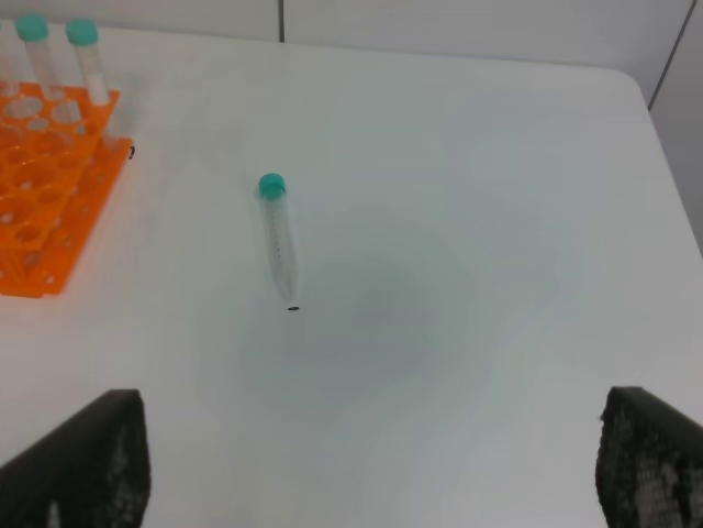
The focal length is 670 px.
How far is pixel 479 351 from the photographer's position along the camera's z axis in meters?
0.461

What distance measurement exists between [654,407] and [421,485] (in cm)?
31.0

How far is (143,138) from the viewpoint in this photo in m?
0.590

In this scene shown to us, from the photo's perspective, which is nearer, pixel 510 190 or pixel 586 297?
pixel 586 297

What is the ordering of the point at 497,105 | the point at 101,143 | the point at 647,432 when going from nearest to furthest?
1. the point at 647,432
2. the point at 101,143
3. the point at 497,105

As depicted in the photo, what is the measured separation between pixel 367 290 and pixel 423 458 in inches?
5.22

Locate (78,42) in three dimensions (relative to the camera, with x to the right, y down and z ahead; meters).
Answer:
(-0.199, -0.161, 0.489)

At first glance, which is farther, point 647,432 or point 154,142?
point 154,142

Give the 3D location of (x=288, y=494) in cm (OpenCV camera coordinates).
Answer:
(-3.8, 13.2, 38.8)

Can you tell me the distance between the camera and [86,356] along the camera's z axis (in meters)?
0.442

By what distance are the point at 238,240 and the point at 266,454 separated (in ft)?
0.585

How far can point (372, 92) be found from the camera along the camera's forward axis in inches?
25.79

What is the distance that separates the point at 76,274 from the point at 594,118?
0.483m

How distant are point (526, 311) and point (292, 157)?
0.789ft

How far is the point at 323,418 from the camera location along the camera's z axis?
1.381ft

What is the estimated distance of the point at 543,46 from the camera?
0.699 metres

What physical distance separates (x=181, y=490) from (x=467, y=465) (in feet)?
0.552

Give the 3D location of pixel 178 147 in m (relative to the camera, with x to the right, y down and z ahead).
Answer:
(-0.153, -0.102, 0.585)

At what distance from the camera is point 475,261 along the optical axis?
0.516 metres

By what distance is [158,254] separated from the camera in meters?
0.503

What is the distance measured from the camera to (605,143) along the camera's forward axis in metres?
0.621

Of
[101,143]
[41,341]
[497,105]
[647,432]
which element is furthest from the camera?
[497,105]

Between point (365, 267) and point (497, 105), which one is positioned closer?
point (365, 267)
